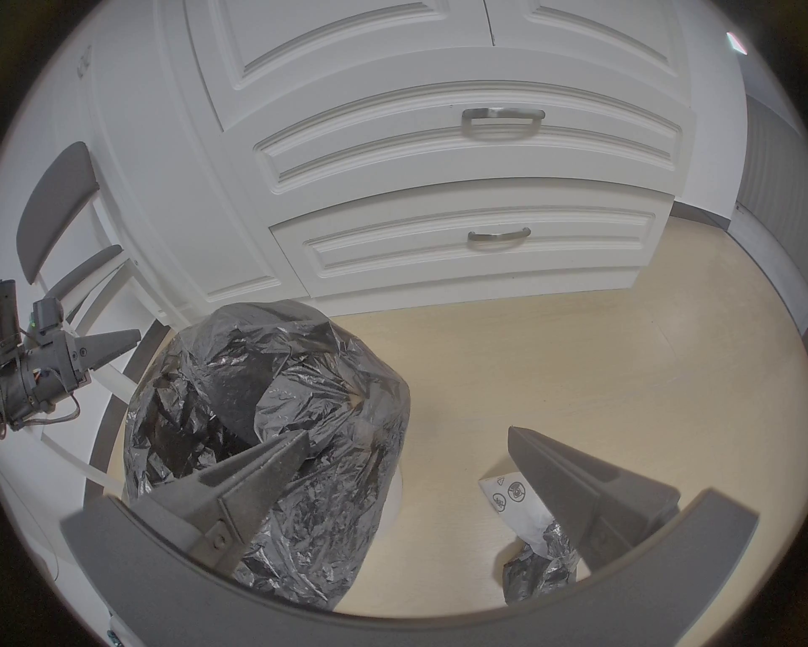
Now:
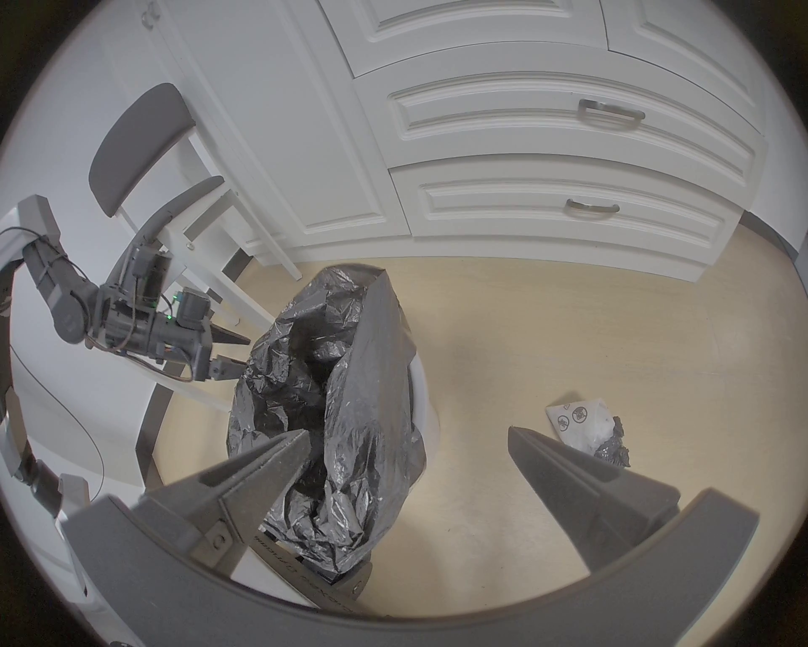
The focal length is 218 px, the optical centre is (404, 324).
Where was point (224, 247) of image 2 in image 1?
[138, 318]
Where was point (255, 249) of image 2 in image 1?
[167, 319]
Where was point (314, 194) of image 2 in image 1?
[207, 260]
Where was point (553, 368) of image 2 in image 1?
[482, 430]
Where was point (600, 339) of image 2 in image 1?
[534, 382]
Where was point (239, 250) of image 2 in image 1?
[155, 321]
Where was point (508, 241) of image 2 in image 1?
[414, 289]
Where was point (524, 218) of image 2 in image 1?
[425, 262]
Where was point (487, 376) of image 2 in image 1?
[404, 454]
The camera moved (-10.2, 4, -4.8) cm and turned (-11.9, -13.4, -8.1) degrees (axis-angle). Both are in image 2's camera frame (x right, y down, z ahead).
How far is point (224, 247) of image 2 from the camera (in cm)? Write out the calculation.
In image 1: (138, 318)
Lens distortion: too large to triangulate
Depth by eye ≈ 87.6 cm
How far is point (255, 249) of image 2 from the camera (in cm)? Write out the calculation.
In image 1: (167, 319)
Lens distortion: too large to triangulate
Depth by eye ≈ 78.2 cm
